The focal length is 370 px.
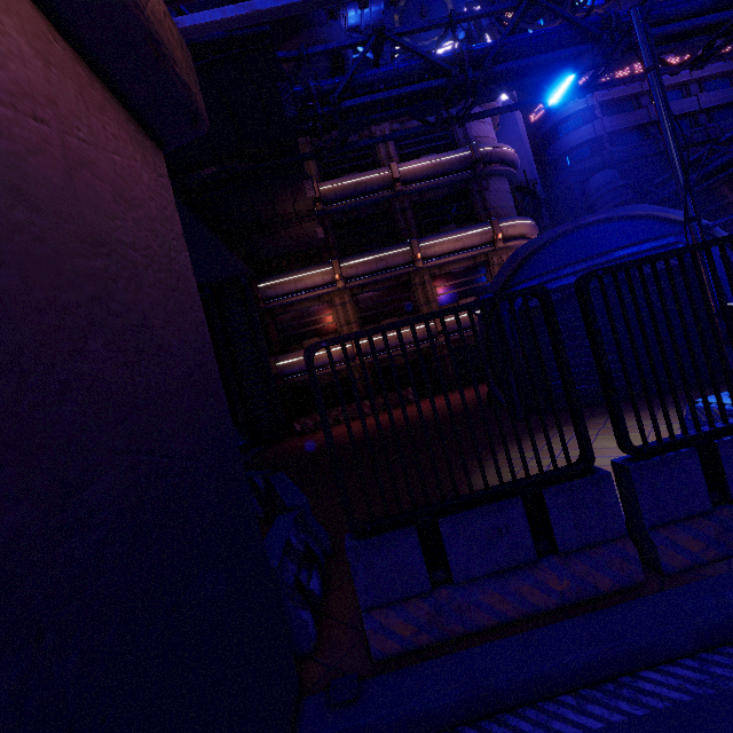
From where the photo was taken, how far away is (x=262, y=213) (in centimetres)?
1573

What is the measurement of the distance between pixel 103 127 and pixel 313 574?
175 inches

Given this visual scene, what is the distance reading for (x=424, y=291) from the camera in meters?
22.7

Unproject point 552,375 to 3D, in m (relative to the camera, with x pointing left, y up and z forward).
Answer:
(-5.28, -0.24, 10.41)

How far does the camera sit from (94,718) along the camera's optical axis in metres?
1.18

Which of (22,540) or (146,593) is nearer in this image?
(22,540)

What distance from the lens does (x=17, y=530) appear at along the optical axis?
1.10 meters

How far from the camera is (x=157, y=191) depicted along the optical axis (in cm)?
279

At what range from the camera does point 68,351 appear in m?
1.48

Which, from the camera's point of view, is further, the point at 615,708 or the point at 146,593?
the point at 615,708

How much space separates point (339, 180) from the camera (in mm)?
21750

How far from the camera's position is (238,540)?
8.54 feet

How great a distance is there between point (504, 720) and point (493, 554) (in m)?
1.09

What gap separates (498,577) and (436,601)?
591 mm

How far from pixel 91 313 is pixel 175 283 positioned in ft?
3.53

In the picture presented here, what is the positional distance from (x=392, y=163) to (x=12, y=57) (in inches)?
905

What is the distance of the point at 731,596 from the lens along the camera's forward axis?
112 inches

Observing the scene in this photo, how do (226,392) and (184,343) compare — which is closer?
(184,343)

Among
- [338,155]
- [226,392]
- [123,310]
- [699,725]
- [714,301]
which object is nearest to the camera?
[123,310]

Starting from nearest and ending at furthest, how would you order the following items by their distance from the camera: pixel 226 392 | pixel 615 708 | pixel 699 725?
pixel 699 725 → pixel 615 708 → pixel 226 392

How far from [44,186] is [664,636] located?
4.66m

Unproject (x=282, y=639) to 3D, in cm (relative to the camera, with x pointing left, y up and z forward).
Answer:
(67, -218, 292)

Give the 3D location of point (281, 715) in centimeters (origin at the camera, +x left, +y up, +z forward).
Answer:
(59, -242, 254)
